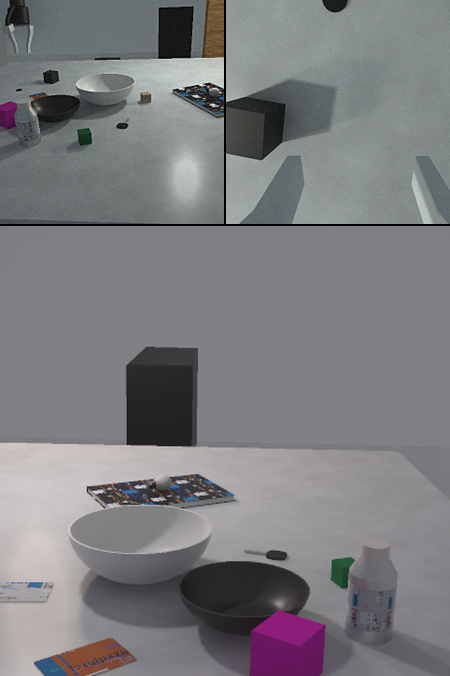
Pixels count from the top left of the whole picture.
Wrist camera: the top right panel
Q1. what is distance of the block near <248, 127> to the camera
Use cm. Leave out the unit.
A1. 17.3

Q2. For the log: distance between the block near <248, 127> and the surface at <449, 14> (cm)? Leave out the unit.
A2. 18.6

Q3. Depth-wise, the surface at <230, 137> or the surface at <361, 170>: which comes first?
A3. surface at <230, 137>

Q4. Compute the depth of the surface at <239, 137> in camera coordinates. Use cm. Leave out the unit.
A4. 17.7

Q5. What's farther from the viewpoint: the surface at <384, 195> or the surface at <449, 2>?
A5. surface at <384, 195>

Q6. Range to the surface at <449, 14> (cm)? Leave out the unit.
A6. 16.5

